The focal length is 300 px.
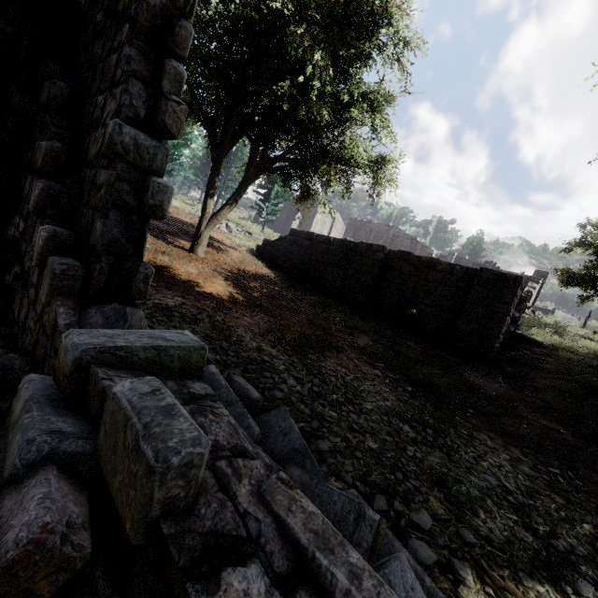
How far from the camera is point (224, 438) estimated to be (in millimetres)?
1655

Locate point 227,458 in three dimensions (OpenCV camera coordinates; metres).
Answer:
(-0.36, 0.81, 1.52)

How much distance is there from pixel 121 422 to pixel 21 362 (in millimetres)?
2158

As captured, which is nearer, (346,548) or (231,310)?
(346,548)

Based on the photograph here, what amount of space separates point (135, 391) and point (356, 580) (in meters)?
1.17

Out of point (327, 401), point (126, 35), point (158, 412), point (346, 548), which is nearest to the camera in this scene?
point (158, 412)

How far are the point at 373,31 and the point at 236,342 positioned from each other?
9104 mm

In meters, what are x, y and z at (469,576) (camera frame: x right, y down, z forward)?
(1.54, 2.50, 2.70)

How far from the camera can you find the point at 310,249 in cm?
1577

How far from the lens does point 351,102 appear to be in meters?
9.77

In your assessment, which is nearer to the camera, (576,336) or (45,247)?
(45,247)

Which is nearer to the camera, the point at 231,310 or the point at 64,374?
the point at 64,374

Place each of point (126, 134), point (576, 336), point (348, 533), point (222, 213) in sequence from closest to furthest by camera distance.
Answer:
1. point (348, 533)
2. point (126, 134)
3. point (222, 213)
4. point (576, 336)

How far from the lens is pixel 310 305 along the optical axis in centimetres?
1082

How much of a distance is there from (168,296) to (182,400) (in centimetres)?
510

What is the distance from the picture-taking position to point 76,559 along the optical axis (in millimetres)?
1010

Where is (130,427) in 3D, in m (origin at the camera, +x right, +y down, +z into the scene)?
(-0.62, 0.47, 1.09)

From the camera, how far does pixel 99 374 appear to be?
152 centimetres

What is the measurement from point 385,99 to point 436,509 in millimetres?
11249

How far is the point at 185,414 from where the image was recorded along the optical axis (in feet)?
3.96

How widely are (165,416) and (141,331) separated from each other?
1194 millimetres

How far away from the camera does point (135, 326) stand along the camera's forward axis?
2.59 meters

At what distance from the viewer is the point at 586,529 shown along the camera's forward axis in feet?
12.6
